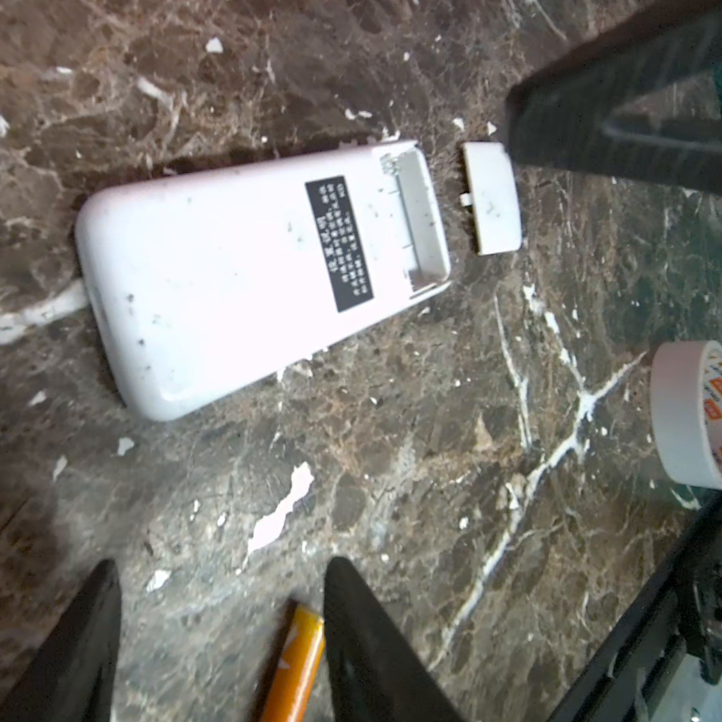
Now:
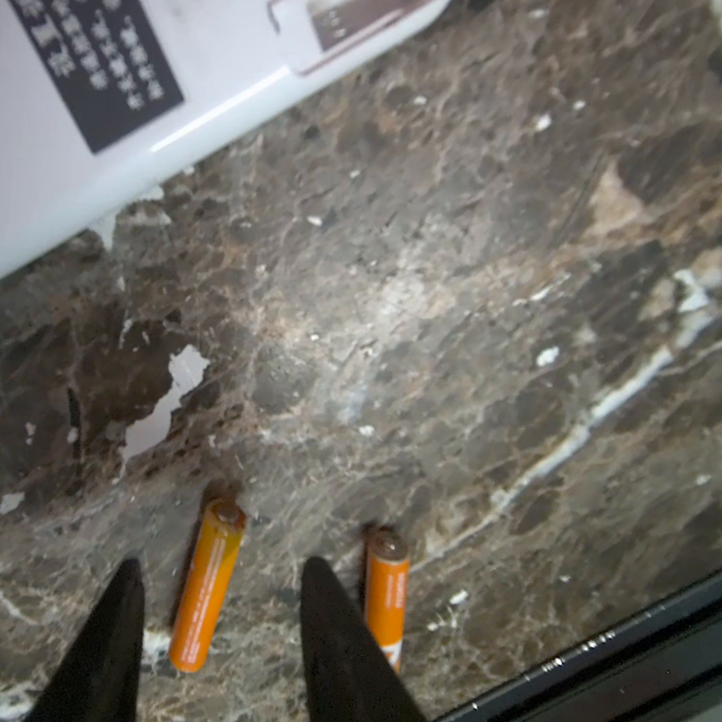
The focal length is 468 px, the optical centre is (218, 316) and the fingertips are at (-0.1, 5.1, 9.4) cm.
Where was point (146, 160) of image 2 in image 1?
[353, 322]
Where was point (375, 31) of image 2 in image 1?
[426, 290]
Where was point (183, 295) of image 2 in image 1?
[309, 425]
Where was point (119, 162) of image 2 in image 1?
[346, 319]
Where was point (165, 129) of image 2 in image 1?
[362, 315]
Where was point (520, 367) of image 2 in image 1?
[453, 527]
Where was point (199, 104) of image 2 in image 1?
[375, 309]
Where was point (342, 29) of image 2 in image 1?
[415, 284]
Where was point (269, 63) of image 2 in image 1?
[400, 290]
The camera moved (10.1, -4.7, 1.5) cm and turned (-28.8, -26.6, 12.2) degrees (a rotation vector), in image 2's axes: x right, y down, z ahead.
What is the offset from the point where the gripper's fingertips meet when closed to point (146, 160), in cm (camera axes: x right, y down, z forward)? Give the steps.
In image 1: (353, 322)
Lens distortion: small
With the camera's turn undone = (353, 322) rotated by (28.8, 26.6, -12.2) degrees = (677, -63)
Disparity in x = 677 - 146 = 531 px
Pixels from centre = 677 - 218 = 459 px
Depth = (focal length × move right - pixels from centre × move ahead) / disparity = (468 × 10.1 - 459 × 1.5) / 531 = (4726.8 - 688.5) / 531 = 4038.3 / 531 = 7.6 cm
Right of the camera = (x - centre x) × depth / focal length = (146 - 218) × 7.6 / 468 = -1.2 cm
Down from the camera = (y - centre y) × depth / focal length = (160 - 316) × 7.6 / 468 = -2.5 cm
From the fingertips = (right, down, depth) - fingertips = (-1.2, -2.5, 7.6) - (-0.1, 5.1, 9.4) = (-1.1, -7.6, -1.8) cm
Is that point where the fingertips would close? no
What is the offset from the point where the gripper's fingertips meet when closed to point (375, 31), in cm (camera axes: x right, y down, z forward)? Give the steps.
In image 1: (426, 290)
Lens distortion: small
With the camera's turn undone = (426, 290) rotated by (28.8, 26.6, -12.2) degrees = (864, -197)
Disparity in x = 864 - 375 = 489 px
Pixels from centre = 864 - 218 = 646 px
Depth = (focal length × move right - pixels from centre × move ahead) / disparity = (468 × 10.1 - 646 × 1.5) / 489 = (4726.8 - 969) / 489 = 3757.8 / 489 = 7.7 cm
Right of the camera ≈ 2.6 cm
Down from the camera ≈ -4.4 cm
From the fingertips = (right, down, depth) - fingertips = (2.6, -4.4, 7.7) - (-0.1, 5.1, 9.4) = (2.7, -9.5, -1.7) cm
Is that point where the fingertips would close? no
